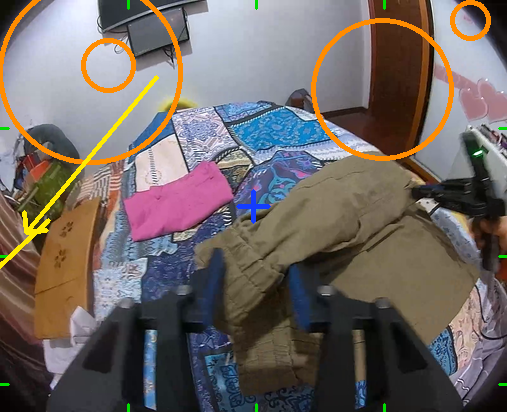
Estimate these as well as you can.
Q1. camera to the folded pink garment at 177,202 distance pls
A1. The range from the camera to the folded pink garment at 177,202 is 0.436 m.

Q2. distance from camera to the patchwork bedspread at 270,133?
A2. Seen from the camera, the patchwork bedspread at 270,133 lies at a depth of 0.524 m.

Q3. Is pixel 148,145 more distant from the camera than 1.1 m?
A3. No

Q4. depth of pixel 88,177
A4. Pixel 88,177 sits 0.737 m from the camera.

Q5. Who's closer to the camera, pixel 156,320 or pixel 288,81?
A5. Out of pixel 156,320 and pixel 288,81, closest to the camera is pixel 156,320.

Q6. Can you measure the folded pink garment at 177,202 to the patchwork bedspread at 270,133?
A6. distance from the folded pink garment at 177,202 to the patchwork bedspread at 270,133 is roughly 0.311 m

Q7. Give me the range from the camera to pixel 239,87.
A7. The distance from the camera to pixel 239,87 is 1.355 m.

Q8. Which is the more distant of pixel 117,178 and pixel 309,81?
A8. Of the two, pixel 117,178 and pixel 309,81, the farther is pixel 309,81.

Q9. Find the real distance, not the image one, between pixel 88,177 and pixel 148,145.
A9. The distance separating pixel 88,177 and pixel 148,145 is roughly 0.522 m.

